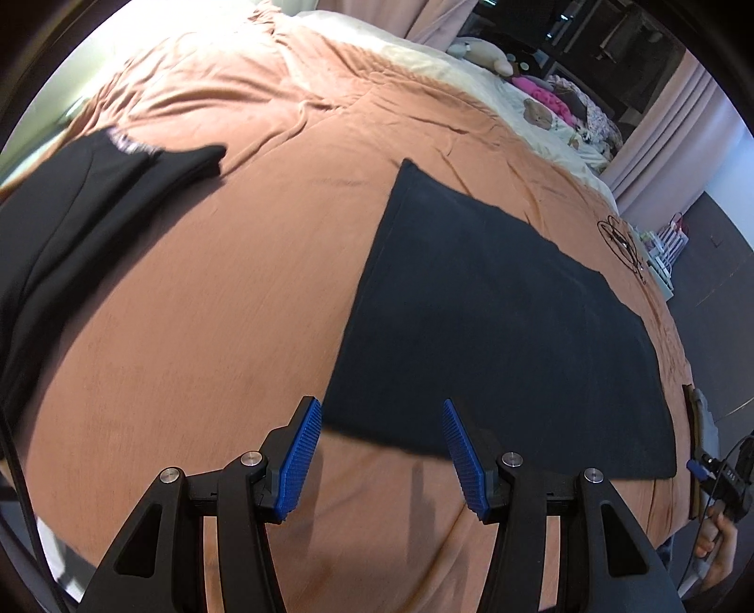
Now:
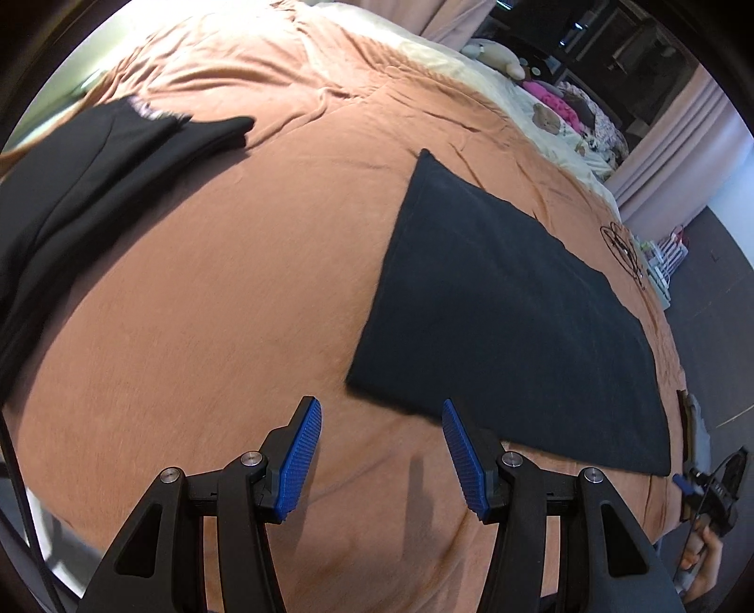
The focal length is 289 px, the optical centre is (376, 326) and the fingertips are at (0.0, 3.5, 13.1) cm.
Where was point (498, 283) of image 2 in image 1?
[483, 298]
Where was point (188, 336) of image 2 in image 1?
[170, 375]
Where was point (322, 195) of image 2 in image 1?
[297, 221]
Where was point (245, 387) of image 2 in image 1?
[225, 424]
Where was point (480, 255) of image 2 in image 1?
[463, 270]
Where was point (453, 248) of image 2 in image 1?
[434, 265]
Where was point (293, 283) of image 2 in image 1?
[266, 318]
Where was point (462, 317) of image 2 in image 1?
[442, 341]
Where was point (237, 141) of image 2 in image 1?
[211, 170]
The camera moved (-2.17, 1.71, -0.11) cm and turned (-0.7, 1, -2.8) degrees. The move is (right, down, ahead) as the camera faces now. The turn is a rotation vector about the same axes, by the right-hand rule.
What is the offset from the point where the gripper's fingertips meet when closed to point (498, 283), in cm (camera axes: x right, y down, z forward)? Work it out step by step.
Match in image 1: (483, 298)
Lens distortion: too large to triangulate
Depth ~ 25.5 cm
Right of the camera ~ 11.6 cm
Down from the camera ~ -4.1 cm
Offset = (right, down, depth) - fingertips = (11.6, -4.1, 25.5) - (0.0, 3.5, 13.1) = (11.6, -7.6, 12.4) cm
Would the fingertips close on that exact spot? no
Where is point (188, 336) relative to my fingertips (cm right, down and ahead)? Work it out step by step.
Match in image 1: (170, 375)
Lens distortion: too large to triangulate
Depth ~ 13.8 cm
Right of the camera ~ -10.6 cm
Down from the camera ~ 0.6 cm
Offset = (right, down, depth) - fingertips = (-10.6, 0.6, 13.8) - (0.0, 3.5, 13.1) = (-10.6, -2.9, 0.7) cm
Would the fingertips close on that exact spot? no
